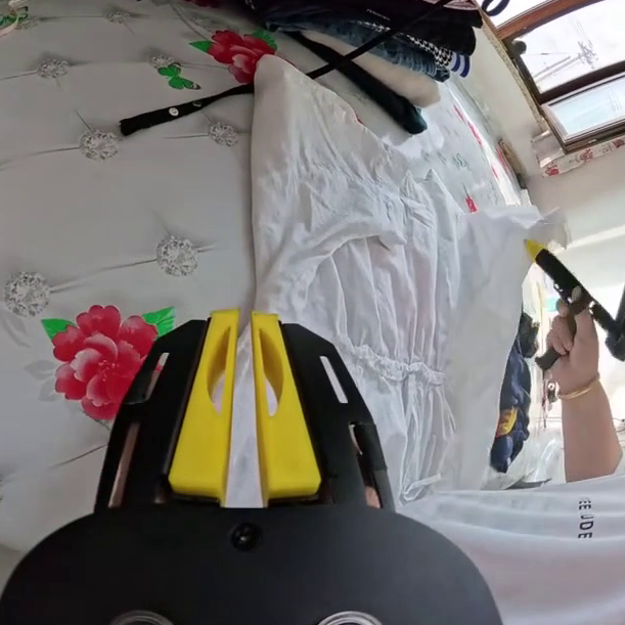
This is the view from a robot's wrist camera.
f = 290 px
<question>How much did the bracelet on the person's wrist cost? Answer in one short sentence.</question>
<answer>I can't tell its price from the photo.</answer>
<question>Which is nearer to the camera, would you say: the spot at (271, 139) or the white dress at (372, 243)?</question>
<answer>spot at (271, 139)</answer>
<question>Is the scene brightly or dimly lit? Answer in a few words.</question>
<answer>Brightly lit</answer>
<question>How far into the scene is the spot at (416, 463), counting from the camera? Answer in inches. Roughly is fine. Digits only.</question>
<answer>19</answer>
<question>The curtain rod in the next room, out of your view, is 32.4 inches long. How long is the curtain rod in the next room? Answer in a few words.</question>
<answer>32.4 inches</answer>
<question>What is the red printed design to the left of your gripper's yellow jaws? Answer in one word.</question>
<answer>Flower</answer>
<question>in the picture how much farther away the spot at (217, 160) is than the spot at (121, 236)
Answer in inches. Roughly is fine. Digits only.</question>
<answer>3</answer>
